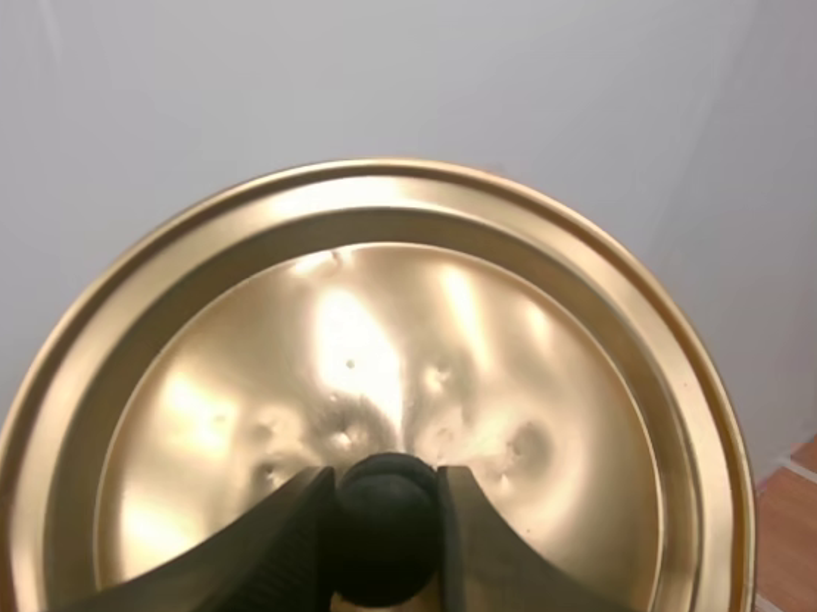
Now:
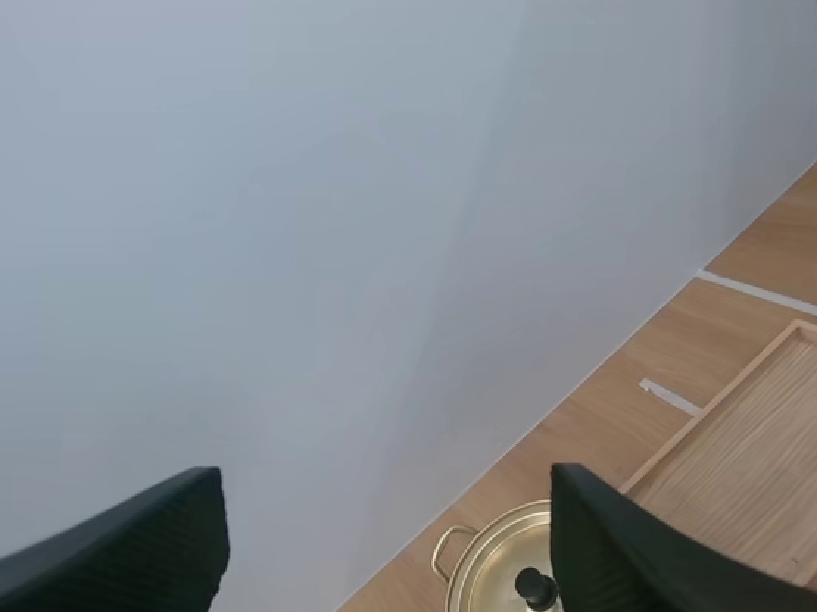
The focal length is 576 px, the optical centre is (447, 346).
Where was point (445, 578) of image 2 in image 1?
out of view
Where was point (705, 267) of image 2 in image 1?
[793, 454]
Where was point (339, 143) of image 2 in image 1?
hidden
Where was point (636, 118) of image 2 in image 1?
[741, 322]
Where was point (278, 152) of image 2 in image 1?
hidden
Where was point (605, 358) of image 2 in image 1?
hidden
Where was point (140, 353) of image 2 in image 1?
hidden
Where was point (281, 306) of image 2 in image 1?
hidden
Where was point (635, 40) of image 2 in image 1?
[747, 256]
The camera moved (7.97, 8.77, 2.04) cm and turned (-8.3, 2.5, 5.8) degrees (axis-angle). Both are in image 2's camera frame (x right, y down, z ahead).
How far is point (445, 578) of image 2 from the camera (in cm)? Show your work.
Match in image 1: out of view, so can't triangulate
Estimated depth ≈ 57.7 cm
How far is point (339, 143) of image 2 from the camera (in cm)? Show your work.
Match in image 1: hidden, so can't triangulate
Estimated depth ≈ 43.0 cm
